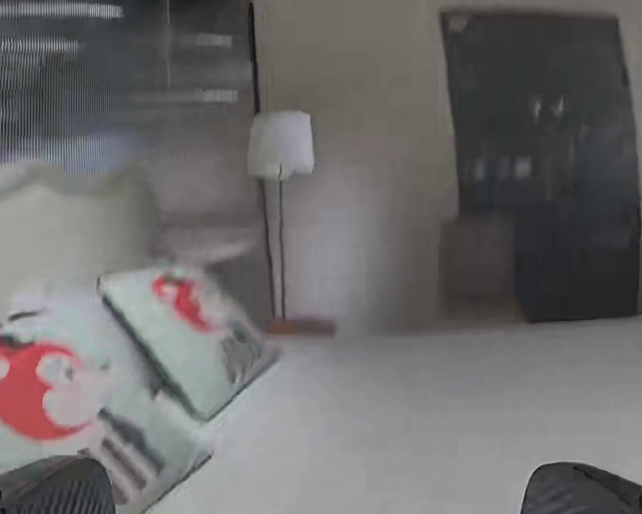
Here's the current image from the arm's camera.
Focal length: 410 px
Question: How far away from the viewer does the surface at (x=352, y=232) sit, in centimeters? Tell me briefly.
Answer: Measured from the camera, the surface at (x=352, y=232) is 285.8 centimeters away.

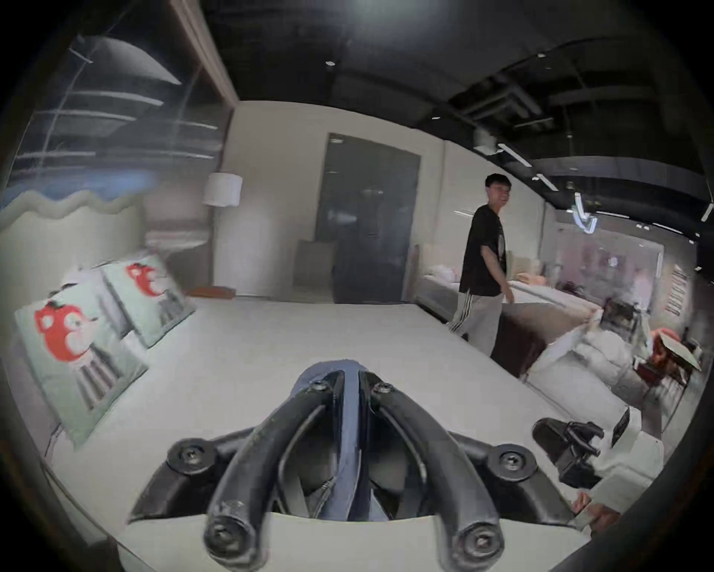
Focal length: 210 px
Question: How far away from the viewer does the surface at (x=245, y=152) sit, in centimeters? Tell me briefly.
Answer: Measured from the camera, the surface at (x=245, y=152) is 212.6 centimeters away.

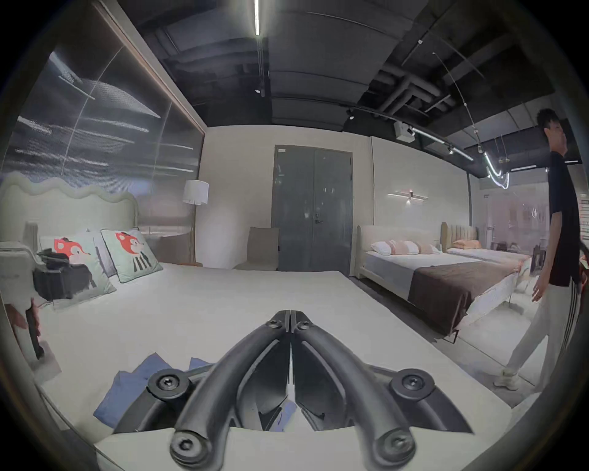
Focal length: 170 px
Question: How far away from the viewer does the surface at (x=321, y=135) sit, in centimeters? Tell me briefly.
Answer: Measured from the camera, the surface at (x=321, y=135) is 290.0 centimeters away.

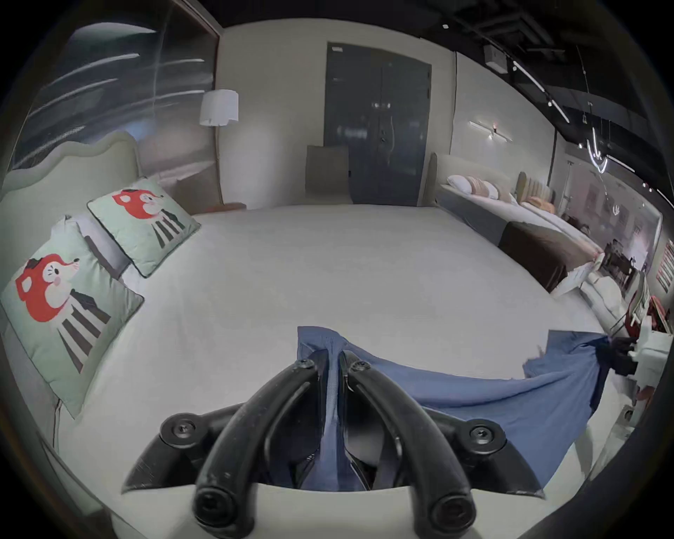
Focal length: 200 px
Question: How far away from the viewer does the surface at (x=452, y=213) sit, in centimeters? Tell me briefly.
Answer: Measured from the camera, the surface at (x=452, y=213) is 219.8 centimeters away.

